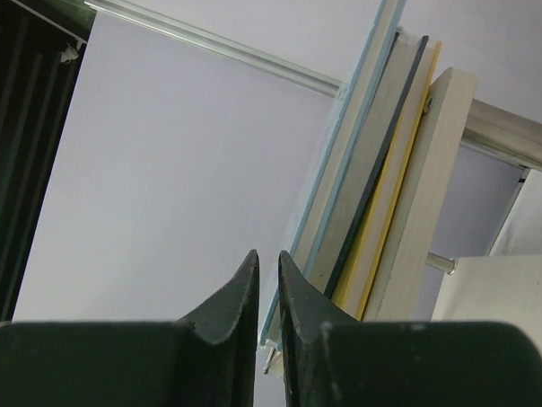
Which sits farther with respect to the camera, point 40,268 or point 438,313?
point 40,268

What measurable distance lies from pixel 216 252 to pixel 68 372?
756 mm

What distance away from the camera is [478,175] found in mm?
724

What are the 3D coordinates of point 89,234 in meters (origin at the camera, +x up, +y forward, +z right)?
(-0.068, 0.781, -0.406)

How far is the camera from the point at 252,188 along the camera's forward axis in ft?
2.472

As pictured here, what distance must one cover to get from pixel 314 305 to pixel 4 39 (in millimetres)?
2270

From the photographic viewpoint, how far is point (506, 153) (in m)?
0.207

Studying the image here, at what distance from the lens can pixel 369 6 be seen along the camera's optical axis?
0.614m

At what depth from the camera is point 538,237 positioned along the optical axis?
558 mm

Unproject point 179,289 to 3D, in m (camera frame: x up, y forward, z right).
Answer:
(-0.195, 0.790, -0.208)

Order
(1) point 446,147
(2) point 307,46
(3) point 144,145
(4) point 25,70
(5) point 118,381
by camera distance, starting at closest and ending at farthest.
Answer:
(5) point 118,381 → (1) point 446,147 → (2) point 307,46 → (3) point 144,145 → (4) point 25,70

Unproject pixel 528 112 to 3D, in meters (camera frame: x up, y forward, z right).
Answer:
(0.123, 0.472, 0.351)

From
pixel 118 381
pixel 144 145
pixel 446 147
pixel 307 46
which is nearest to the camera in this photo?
pixel 118 381

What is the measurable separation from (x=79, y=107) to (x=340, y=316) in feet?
2.697

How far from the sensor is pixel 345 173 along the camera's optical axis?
0.664 ft

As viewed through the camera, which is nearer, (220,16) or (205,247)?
(220,16)

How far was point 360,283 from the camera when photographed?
0.187 metres

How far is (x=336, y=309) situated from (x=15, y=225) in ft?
8.939

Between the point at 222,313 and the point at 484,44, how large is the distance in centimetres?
39.5

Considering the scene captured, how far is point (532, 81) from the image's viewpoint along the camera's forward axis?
15.21 inches

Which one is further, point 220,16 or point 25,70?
point 25,70

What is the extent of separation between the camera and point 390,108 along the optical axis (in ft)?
0.666

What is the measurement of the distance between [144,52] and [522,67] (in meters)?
0.660
